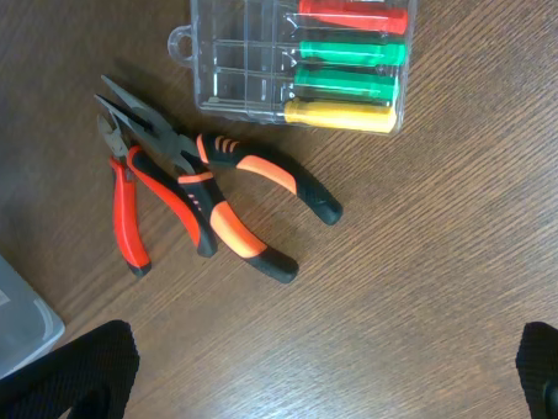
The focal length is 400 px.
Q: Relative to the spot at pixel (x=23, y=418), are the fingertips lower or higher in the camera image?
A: higher
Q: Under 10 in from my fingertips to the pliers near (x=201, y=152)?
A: yep
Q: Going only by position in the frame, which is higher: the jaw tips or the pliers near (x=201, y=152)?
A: the pliers near (x=201, y=152)
